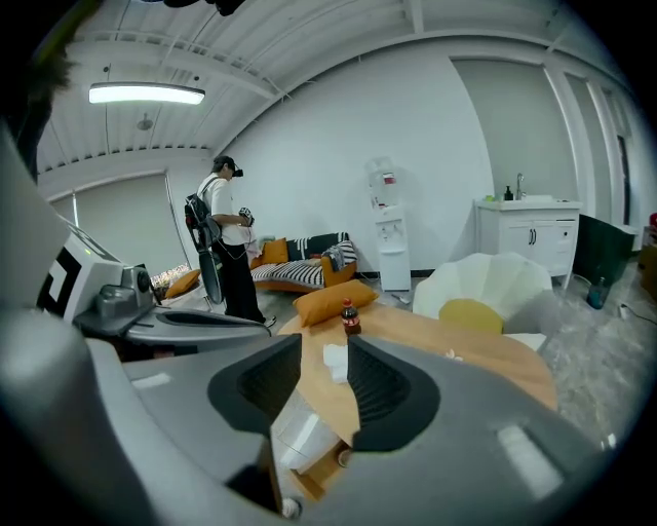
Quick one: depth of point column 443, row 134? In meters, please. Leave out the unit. 1.008
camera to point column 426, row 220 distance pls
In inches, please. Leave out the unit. 54.8
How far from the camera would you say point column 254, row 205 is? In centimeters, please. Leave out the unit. 242.8
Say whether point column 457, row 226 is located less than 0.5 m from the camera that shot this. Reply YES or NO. NO
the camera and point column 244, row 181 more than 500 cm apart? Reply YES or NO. NO
